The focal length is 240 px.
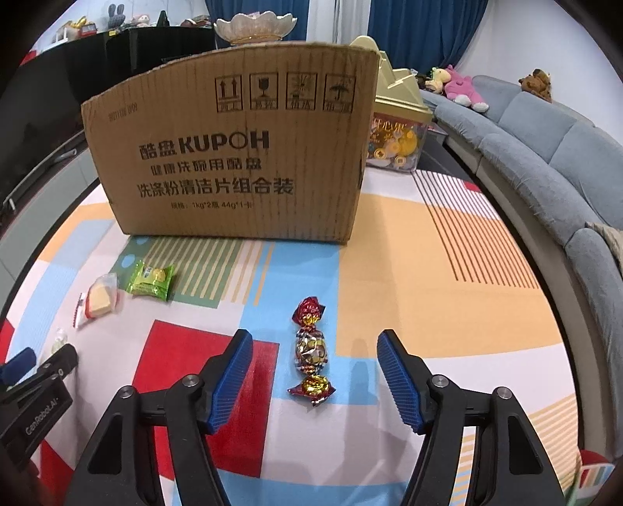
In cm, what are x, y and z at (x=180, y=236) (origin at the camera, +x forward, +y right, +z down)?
(20.4, -13.0, -3.0)

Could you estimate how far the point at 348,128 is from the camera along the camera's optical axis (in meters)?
0.126

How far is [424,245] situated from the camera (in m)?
0.214

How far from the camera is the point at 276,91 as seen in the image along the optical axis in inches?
4.28

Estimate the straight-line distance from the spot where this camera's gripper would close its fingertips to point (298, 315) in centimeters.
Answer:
1.9

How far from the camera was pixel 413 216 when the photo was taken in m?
0.244

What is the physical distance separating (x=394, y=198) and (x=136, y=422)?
29.6 cm

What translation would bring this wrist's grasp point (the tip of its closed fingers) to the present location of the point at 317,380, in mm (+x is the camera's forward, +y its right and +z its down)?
(-7, 0, 26)

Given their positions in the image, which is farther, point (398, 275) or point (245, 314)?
point (398, 275)

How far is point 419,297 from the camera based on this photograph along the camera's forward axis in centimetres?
17.4

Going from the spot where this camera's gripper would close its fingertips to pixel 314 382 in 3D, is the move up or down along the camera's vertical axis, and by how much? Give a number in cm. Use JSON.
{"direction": "down", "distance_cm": 2.6}

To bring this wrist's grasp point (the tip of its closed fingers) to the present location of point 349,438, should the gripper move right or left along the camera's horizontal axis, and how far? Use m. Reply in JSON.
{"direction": "right", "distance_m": 0.018}

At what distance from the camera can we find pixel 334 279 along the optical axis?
0.594ft

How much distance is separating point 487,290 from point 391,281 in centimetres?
10.0

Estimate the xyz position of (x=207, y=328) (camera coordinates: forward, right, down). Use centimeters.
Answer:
(14.8, -7.3, 4.1)

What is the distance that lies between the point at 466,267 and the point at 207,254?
238 mm

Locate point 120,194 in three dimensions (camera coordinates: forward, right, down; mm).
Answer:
(156, -175, -66)

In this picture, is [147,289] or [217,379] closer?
[217,379]

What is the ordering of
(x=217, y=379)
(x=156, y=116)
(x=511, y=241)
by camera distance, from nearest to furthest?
(x=217, y=379) → (x=156, y=116) → (x=511, y=241)

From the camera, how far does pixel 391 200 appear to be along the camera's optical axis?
261mm

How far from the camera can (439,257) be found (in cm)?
20.4

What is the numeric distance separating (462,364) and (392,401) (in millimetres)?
61

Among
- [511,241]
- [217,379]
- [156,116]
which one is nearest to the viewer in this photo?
[217,379]

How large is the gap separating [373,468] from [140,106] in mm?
268

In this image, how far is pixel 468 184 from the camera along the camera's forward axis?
31.7 cm

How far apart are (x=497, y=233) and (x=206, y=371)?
1.091 feet

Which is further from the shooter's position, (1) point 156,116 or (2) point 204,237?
(2) point 204,237
